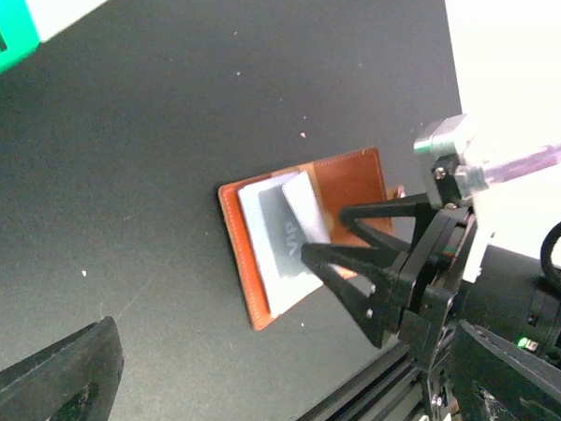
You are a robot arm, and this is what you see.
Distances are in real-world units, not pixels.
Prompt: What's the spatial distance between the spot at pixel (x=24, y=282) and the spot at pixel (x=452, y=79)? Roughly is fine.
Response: 732 millimeters

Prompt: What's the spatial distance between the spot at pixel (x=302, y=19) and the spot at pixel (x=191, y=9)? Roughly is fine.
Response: 133 millimeters

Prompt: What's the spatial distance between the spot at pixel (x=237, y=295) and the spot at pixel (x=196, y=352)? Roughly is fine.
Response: 46 millimeters

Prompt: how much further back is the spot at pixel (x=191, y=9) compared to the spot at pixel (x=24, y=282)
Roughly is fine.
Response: 88 millimeters

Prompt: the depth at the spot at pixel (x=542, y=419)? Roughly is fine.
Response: 61 millimeters

